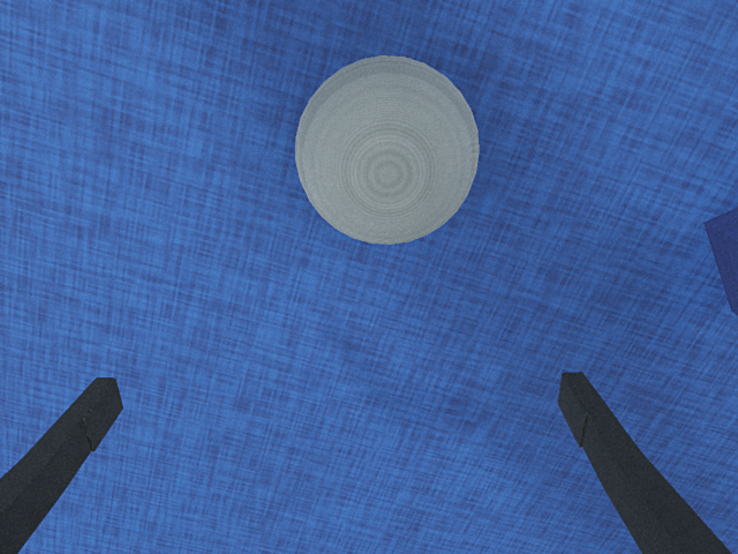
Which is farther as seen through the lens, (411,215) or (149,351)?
(149,351)

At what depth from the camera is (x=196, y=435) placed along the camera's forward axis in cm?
29.6

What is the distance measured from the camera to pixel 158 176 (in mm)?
236

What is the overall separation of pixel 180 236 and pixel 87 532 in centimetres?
21.1

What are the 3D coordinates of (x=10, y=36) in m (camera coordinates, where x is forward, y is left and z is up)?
(0.214, 0.143, 0.096)

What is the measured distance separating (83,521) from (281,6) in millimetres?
310

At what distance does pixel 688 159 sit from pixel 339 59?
0.154m

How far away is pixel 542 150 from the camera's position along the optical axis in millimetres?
229

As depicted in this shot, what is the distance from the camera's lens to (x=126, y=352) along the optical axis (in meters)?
0.274

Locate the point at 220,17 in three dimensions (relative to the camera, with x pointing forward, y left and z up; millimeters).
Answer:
(210, 58, 101)

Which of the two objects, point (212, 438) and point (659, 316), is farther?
point (212, 438)

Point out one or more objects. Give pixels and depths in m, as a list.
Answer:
- ball (386, 149): 0.165 m

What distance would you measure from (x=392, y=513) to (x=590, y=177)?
0.218 metres

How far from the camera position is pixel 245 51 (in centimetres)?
21.5

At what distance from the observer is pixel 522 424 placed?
0.289 metres

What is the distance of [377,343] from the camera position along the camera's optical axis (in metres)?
0.270

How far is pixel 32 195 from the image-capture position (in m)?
0.241

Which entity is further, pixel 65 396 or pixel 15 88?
pixel 65 396
